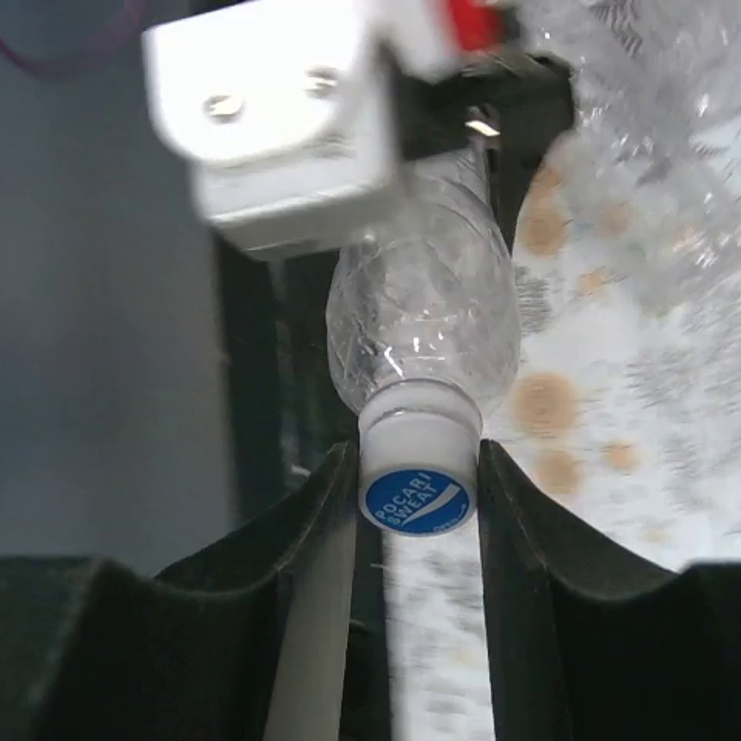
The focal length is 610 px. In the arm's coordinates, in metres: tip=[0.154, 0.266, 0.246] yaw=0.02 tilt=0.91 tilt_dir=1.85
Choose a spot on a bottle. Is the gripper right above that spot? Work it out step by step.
Bottle: pixel (423, 332)
Going straight down, the gripper lands at: (421, 455)
Gap right in the picture ≈ -0.006 m
Gap up in the picture ≈ 0.031 m
Picture right, in the arm's axes = (cos(yaw), sin(yaw)) = (cos(0.02), sin(0.02)) = (1.000, 0.020)
Picture up, in the arm's axes = (-sin(yaw), cos(yaw)) = (-0.020, 1.000)
Move = gap right × picture right + gap up × picture up = -0.006 × (1.000, 0.020) + 0.031 × (-0.020, 1.000) = (-0.007, 0.031) m
Target = tip + move = (0.154, 0.266) + (-0.007, 0.031) = (0.147, 0.297) m
Distance to move = √((-0.007)² + 0.031²) = 0.032 m
Lined up (within 0.02 m)? 0.032 ≥ 0.02, so no
